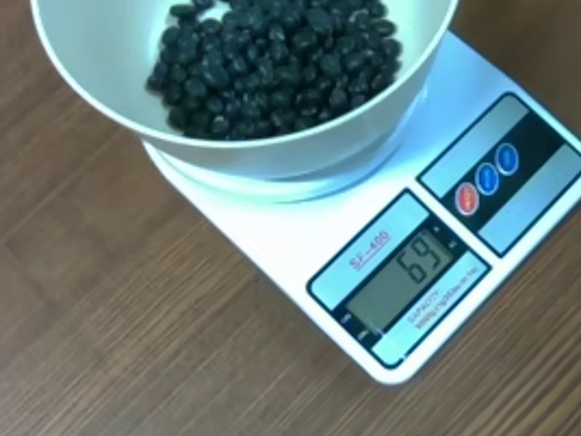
27 in: is the point at (128, 408) farther than that from the camera?
Answer:
nope
What's the range from the camera to the point at (538, 155)?
Answer:
12.9 in
For the log: distance between the point at (482, 116) and the point at (358, 163)?
Answer:
2.8 in
So how far away from us is the point at (543, 289) in this picture?
Answer:
12.7 in
Tell me the distance between the camera and the point at (482, 116).
Answer:
13.3 in
How far from the camera would you say the point at (545, 306) is?
Answer:
12.6 in
